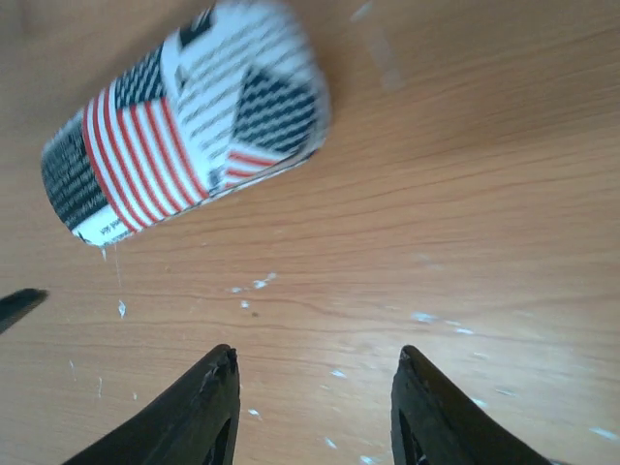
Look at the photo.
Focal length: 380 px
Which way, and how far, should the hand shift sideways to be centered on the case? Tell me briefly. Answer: Roughly 48 mm to the left.
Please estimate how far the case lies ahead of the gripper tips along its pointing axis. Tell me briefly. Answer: The case: 70 mm.
